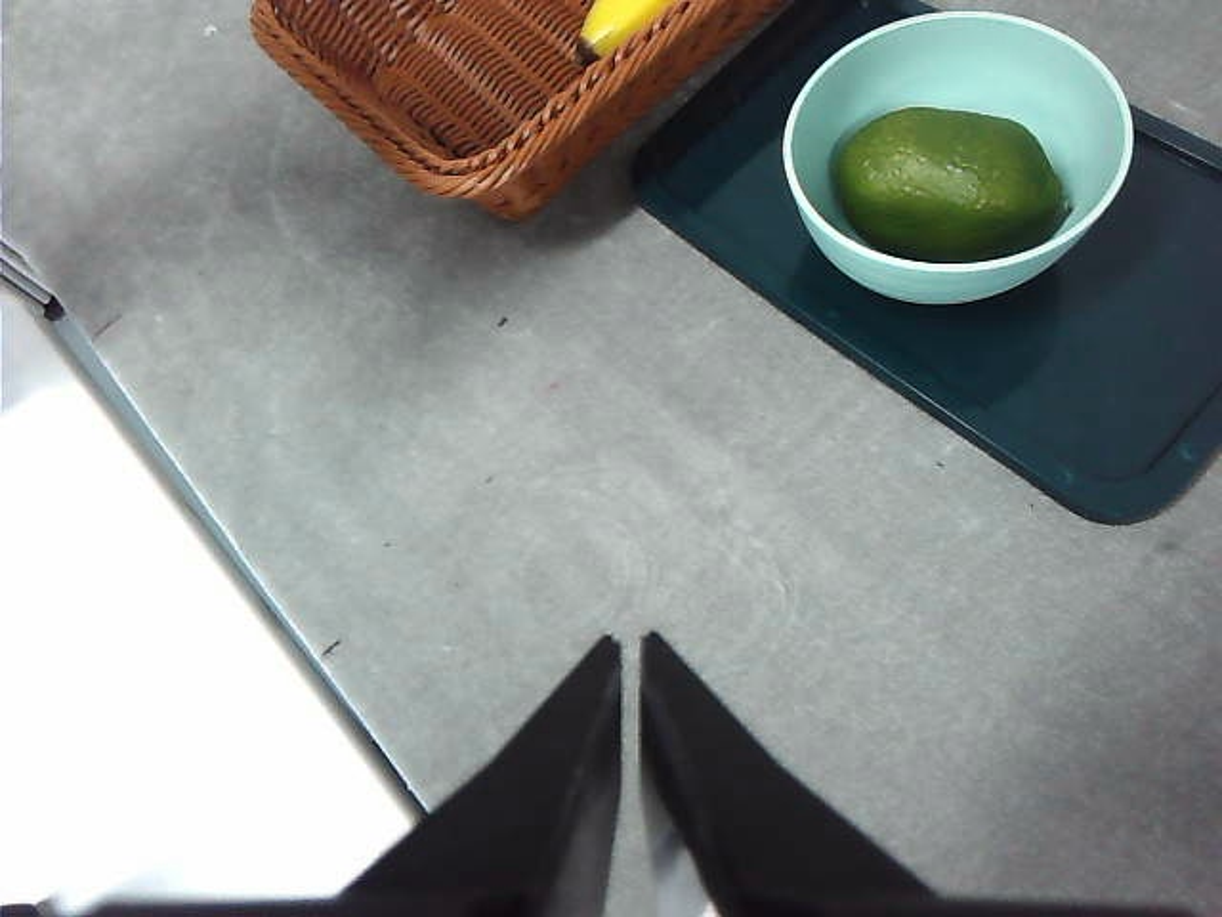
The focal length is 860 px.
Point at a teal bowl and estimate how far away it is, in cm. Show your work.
Position in the image: (821, 86)
Opposite edges: (799, 213), (1122, 92)
Span in the image = √((1122 − 799)² + (213 − 92)²) = 345 px
Physical span ≈ 12.0 cm
Depth = focal length × physical span ÷ span in the image = 860 × 12.0 ÷ 345 = 29.9 cm
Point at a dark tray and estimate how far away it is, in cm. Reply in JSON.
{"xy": [1125, 411], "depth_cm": 31.6}
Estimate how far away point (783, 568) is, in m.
0.322
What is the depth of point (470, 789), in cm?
8.1
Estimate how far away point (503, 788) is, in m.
0.081
